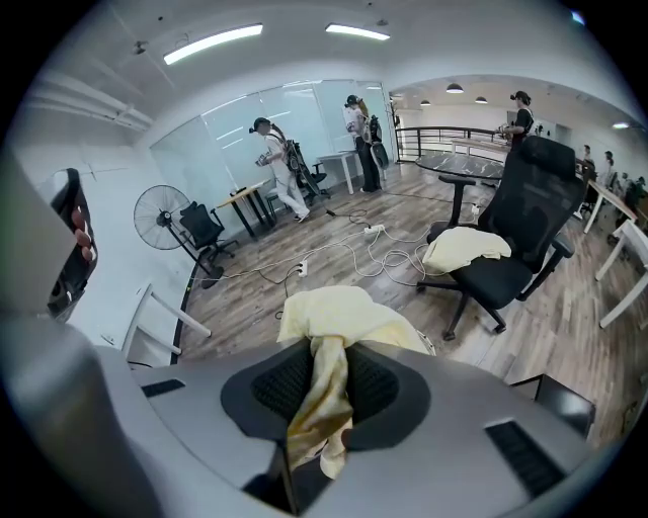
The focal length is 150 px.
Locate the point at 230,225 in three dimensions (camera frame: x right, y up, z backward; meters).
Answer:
(-2.075, 0.834, -2.922)

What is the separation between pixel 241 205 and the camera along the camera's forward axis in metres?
2.917

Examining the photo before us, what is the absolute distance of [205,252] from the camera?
263.8 cm

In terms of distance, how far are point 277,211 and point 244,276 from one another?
2001 millimetres

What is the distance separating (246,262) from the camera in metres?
2.020

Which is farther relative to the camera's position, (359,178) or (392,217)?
(359,178)

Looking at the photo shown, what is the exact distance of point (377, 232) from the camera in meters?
1.776

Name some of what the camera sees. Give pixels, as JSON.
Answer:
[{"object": "cloth", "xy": [333, 314]}]

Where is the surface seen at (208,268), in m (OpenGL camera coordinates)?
(-1.993, -0.083, -2.191)

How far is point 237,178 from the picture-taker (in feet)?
8.897

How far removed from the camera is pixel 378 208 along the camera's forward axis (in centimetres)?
224.7

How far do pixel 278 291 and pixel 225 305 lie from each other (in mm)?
697

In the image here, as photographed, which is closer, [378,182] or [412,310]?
[412,310]

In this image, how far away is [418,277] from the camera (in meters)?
1.186

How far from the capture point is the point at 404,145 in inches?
162.35

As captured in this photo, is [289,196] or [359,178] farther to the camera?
[359,178]

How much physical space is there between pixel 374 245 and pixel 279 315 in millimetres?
1194

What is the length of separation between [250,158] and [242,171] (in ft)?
1.086
